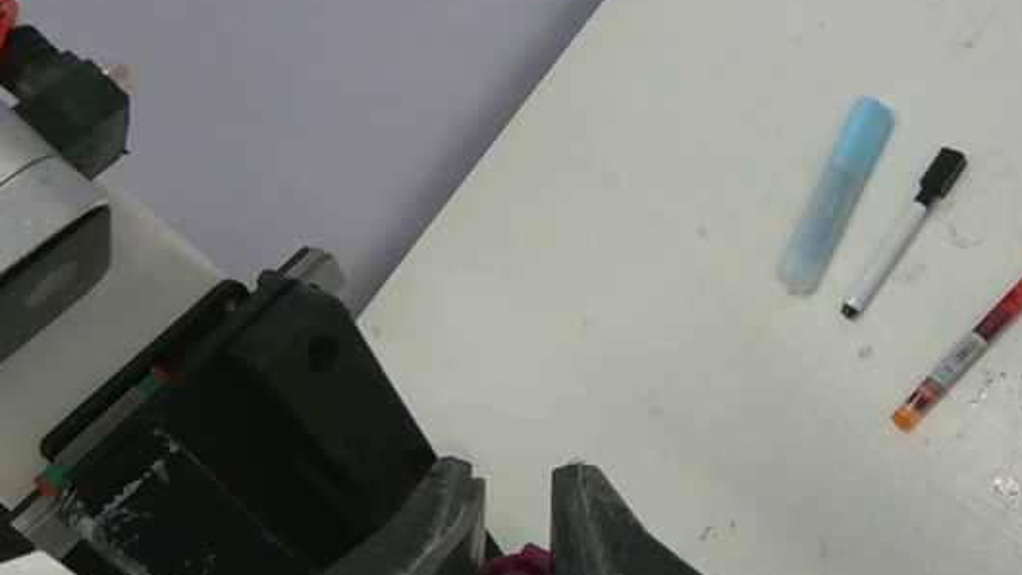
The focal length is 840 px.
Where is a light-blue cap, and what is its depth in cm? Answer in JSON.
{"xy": [866, 130], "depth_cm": 47.5}
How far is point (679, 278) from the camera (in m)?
0.536
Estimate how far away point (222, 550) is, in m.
0.155
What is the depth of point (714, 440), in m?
0.484
